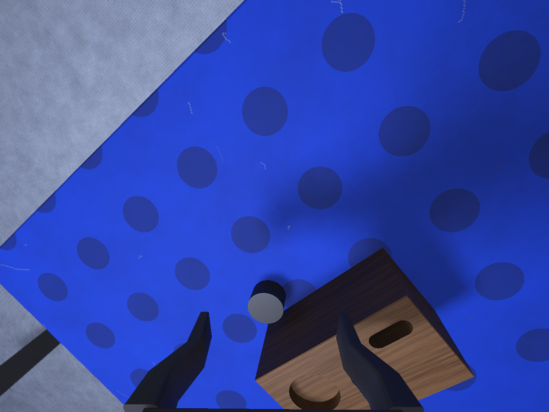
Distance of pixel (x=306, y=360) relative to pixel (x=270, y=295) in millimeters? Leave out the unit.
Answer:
48
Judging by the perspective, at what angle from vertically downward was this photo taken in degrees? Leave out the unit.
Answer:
20
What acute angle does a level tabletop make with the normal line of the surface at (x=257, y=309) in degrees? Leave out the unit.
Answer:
90
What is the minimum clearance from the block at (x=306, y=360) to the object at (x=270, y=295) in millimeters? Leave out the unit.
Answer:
5
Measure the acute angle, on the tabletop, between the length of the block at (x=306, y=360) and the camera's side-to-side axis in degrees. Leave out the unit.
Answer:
41
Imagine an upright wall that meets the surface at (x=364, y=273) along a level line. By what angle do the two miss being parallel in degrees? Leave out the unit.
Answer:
0
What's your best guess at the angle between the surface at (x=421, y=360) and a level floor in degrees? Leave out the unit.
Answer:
0
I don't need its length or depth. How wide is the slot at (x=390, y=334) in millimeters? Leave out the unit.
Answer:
10
